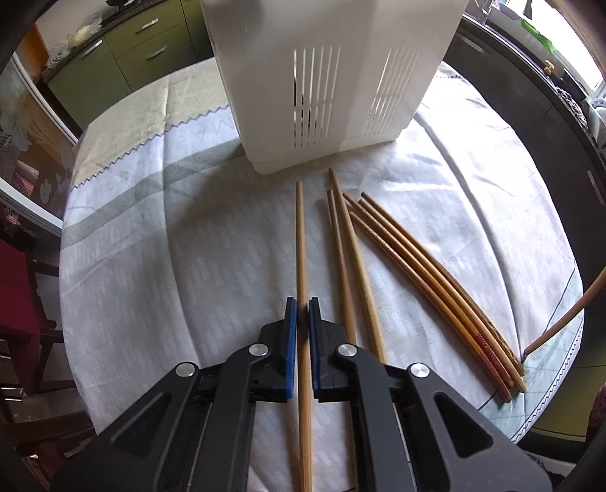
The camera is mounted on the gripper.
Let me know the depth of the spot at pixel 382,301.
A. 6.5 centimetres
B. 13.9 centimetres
B.
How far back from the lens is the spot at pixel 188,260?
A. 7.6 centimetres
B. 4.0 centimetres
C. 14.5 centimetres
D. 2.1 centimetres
C.
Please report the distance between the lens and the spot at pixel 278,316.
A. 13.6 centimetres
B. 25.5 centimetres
A.
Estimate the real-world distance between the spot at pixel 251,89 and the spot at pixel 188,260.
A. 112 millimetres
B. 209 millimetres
A.
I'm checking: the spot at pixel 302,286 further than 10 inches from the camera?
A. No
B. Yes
A.
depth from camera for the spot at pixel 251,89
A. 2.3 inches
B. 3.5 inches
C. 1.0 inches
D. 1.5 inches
B.
